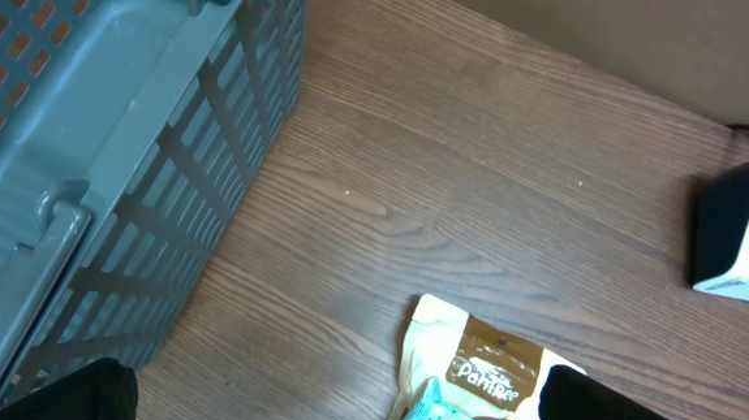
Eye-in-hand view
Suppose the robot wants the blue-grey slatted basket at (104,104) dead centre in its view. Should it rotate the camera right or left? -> left
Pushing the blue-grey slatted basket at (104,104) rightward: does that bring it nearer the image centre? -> yes
